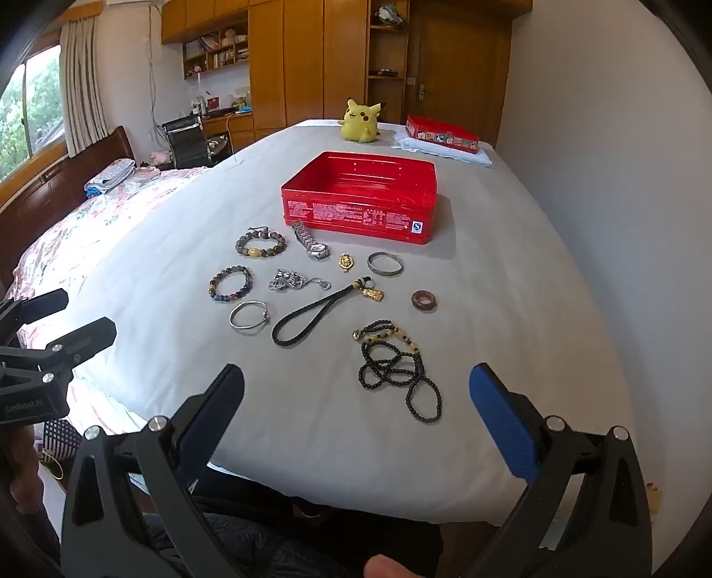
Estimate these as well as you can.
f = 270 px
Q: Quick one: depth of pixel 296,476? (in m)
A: 0.189
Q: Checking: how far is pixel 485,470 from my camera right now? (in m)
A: 0.187
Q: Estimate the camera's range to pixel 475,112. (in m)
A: 2.212
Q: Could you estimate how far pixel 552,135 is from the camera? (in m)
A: 1.199
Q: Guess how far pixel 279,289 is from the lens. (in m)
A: 0.342
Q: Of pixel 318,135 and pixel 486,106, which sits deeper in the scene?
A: pixel 486,106
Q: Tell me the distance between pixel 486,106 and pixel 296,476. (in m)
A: 3.176
